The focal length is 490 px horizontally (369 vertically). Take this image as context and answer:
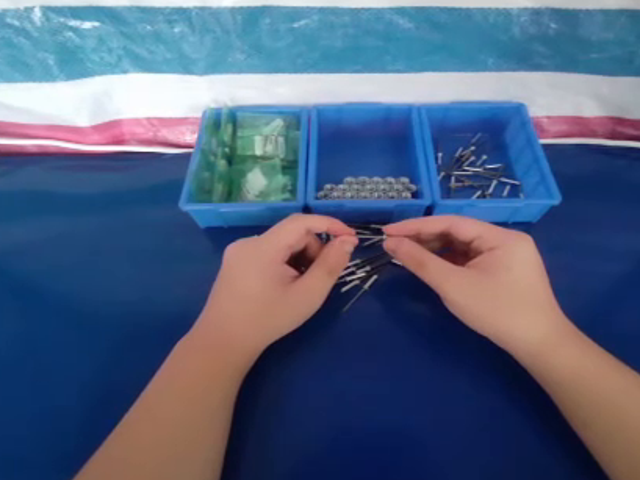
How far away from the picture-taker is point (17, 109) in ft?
1.433

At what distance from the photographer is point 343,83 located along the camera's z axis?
420 millimetres

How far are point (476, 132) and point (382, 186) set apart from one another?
13.7 centimetres

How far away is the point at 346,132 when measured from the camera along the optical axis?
462mm

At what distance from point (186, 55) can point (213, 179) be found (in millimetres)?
134

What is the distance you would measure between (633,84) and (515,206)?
190 millimetres

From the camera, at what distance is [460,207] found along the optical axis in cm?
38.6

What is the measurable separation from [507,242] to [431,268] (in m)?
0.051

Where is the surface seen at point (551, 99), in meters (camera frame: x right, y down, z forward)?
(0.216, -0.174, 0.439)

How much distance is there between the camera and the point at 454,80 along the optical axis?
1.361ft

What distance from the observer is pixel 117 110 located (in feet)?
1.462

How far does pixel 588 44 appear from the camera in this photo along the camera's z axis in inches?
14.65

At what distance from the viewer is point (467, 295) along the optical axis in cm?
29.6

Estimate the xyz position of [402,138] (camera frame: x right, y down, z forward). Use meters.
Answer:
(0.079, -0.128, 0.457)

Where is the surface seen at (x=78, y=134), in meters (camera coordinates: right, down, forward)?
(-0.228, -0.134, 0.467)

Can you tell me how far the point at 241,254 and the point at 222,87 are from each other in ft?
0.727

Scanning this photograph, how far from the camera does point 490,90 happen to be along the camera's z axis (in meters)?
0.427
